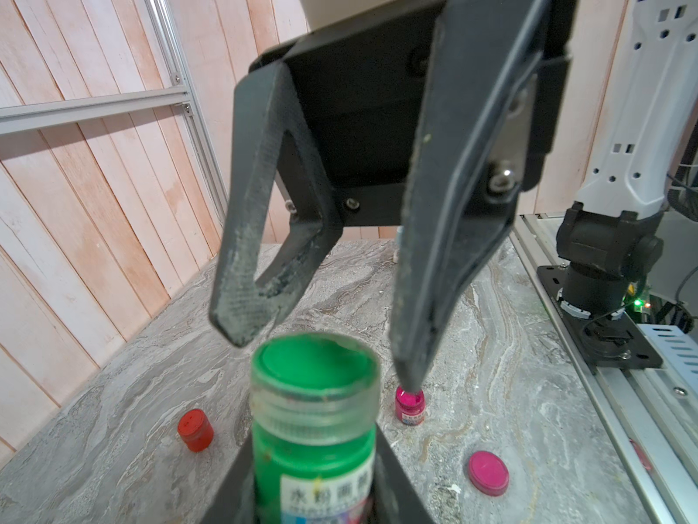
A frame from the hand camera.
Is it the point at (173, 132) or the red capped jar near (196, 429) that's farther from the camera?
the point at (173, 132)

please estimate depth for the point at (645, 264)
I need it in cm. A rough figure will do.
around 37 cm

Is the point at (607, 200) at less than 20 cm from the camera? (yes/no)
no

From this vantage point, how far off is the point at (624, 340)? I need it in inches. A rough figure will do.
around 15 in

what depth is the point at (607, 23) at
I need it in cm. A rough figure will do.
around 55 cm

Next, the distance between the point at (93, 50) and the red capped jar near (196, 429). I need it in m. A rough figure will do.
around 0.62 m

